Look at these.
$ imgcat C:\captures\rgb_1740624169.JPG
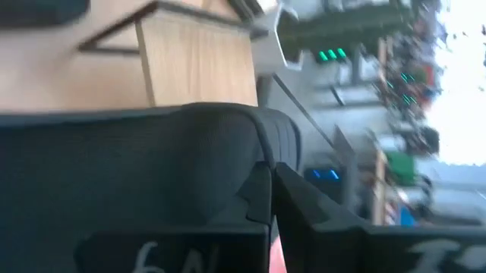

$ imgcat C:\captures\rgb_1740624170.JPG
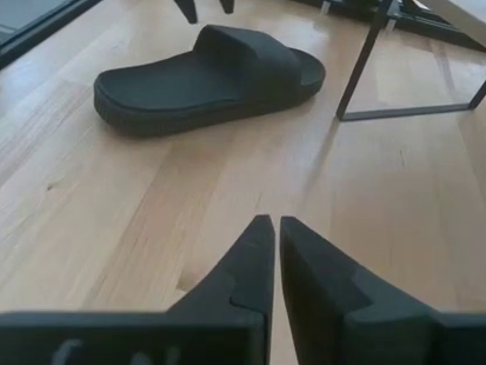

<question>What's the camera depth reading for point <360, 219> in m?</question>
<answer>0.303</answer>
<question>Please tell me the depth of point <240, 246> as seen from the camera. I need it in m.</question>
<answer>0.083</answer>
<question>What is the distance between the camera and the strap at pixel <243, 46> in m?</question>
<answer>0.339</answer>
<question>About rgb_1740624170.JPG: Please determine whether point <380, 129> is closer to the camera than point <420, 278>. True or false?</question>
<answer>false</answer>
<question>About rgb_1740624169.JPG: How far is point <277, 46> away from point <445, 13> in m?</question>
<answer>3.899</answer>
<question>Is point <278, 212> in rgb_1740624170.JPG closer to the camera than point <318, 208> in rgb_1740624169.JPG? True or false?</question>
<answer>false</answer>
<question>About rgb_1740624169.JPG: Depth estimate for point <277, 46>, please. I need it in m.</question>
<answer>0.498</answer>
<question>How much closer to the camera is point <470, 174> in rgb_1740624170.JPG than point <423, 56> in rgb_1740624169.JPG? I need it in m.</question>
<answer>2.906</answer>
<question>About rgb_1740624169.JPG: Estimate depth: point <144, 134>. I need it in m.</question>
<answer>0.140</answer>
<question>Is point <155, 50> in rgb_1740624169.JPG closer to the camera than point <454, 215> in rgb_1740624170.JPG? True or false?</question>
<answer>true</answer>
